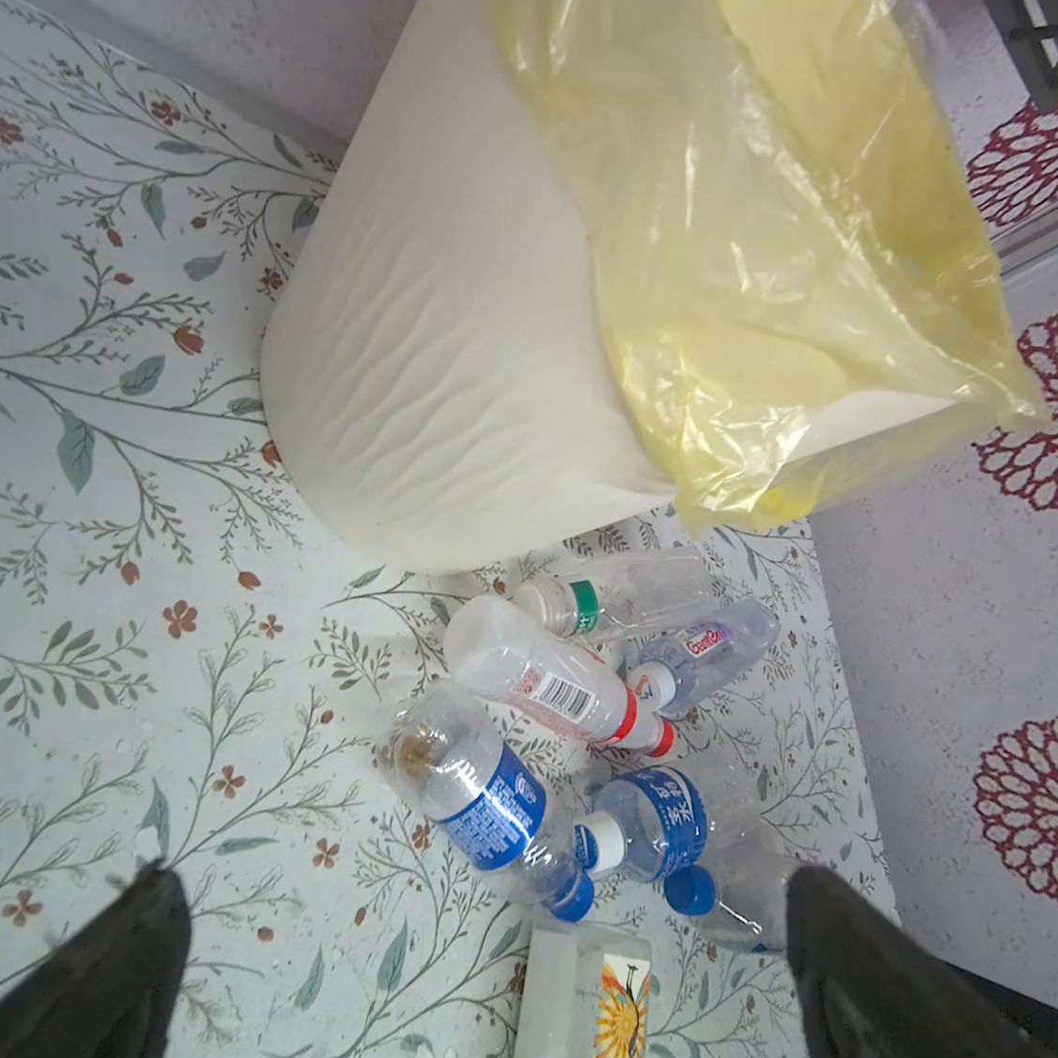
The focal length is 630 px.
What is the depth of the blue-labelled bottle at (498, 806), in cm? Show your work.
Actual span ≈ 5.4 cm
Edges: (453, 842), (535, 777)
Apparent span = √((535 - 453)² + (842 - 777)²) = 105 px
Distance = focal length × actual span / apparent span = 630 × 5.4 / 105 = 32.4 cm
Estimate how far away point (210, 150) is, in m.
0.41
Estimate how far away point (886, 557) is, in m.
0.77
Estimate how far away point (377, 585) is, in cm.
39.5
